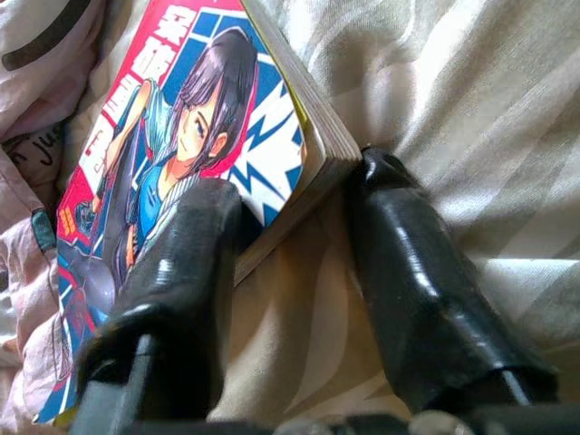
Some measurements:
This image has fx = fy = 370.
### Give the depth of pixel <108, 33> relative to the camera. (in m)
0.242 meters

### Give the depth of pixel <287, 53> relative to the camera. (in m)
0.103 meters

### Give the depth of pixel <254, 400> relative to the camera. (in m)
0.106 meters

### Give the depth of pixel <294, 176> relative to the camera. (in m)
0.090 meters

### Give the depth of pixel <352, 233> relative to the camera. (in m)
0.097 meters

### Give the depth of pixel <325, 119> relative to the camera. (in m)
0.097 meters

